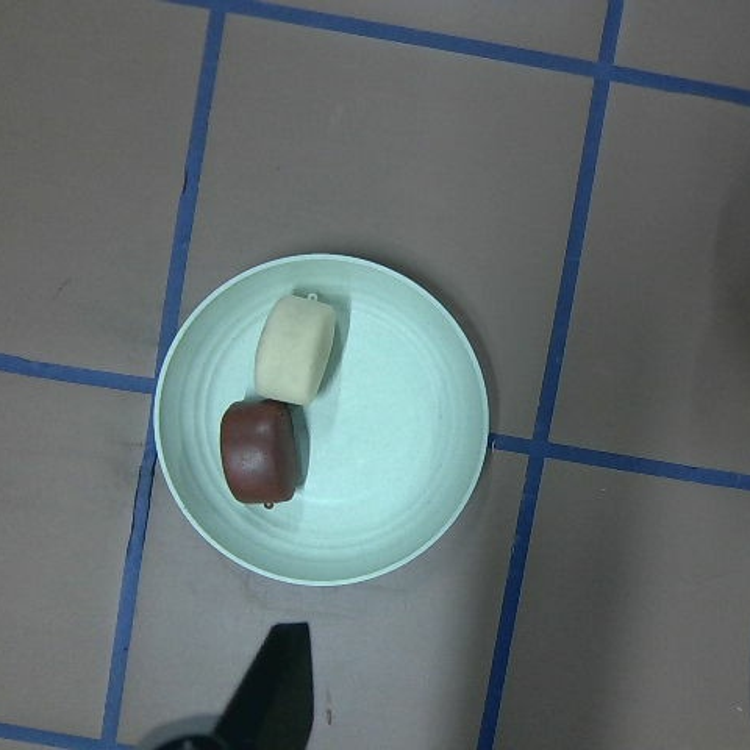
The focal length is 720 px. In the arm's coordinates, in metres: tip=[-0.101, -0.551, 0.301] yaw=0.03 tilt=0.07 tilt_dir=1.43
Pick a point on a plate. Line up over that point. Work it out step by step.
Plate: pixel (392, 433)
Spot straight below the gripper: (486, 454)
Offset right in the picture ≈ -0.060 m
Offset up in the picture ≈ 0.011 m
Picture right, in the arm's axes = (cos(yaw), sin(yaw)) = (cos(0.03), sin(0.03)) = (1.000, 0.030)
Picture up, in the arm's axes = (-sin(yaw), cos(yaw)) = (-0.030, 1.000)
Move = offset right × picture right + offset up × picture up = -0.060 × (1.000, 0.030) + 0.011 × (-0.030, 1.000) = (-0.060, 0.009) m
Goal = tip + move = (-0.101, -0.551) + (-0.060, 0.009) = (-0.161, -0.542) m
Distance to move = √((-0.060)² + 0.009²) = 0.061 m
Lined up to begin with (within 0.02 m)? 0.061 ≥ 0.02, so no
